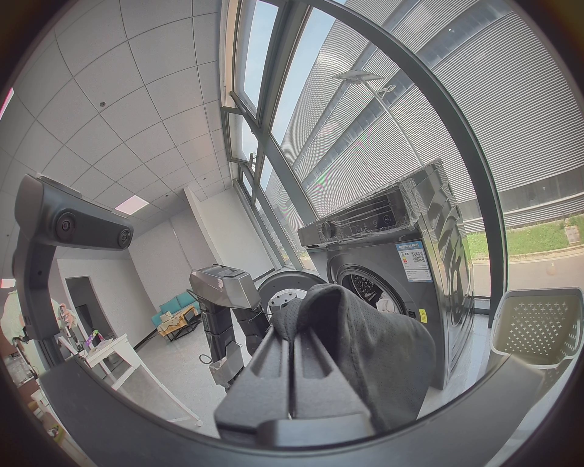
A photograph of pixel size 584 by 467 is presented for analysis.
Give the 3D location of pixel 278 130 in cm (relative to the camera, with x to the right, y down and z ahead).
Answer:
(-13.7, -116.2, 158.7)

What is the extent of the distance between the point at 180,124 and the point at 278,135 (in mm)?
1605

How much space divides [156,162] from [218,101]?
156.0 cm

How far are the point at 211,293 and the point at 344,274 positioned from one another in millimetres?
483

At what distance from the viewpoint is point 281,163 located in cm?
170.7

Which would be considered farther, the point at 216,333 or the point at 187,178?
the point at 187,178

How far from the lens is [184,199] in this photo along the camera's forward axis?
3.963 metres

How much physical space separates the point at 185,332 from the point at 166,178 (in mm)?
3502

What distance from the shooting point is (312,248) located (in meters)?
0.741

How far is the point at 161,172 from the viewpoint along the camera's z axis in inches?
97.88

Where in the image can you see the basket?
(538,325)

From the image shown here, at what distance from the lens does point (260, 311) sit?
319mm

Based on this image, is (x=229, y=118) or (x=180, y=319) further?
(x=180, y=319)

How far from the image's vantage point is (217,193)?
4.701 meters

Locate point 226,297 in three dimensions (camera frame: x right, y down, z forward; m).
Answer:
(-0.135, 0.134, 0.303)

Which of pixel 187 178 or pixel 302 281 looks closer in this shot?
pixel 302 281

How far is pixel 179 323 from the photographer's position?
268.6 centimetres

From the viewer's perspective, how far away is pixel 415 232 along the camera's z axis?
0.901 ft
